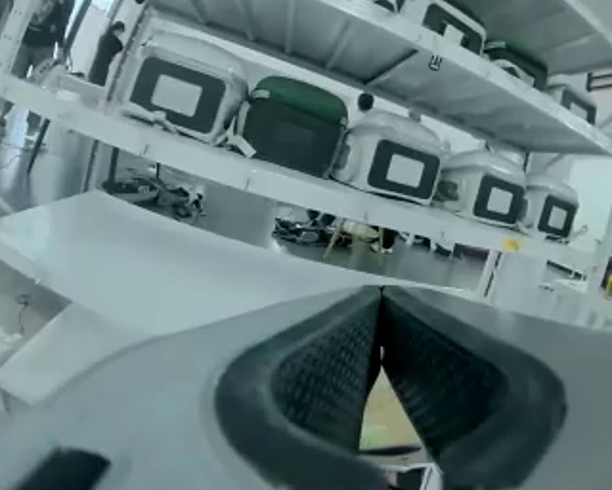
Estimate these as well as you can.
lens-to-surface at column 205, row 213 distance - 267.8 cm
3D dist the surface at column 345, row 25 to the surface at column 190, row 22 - 72.1 cm
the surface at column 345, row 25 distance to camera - 58.8 cm
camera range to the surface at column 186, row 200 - 261.0 cm
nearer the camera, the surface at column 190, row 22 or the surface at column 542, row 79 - the surface at column 542, row 79
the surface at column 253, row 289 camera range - 93.9 cm
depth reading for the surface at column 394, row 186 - 80.1 cm
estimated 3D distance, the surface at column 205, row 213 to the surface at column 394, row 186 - 221.4 cm
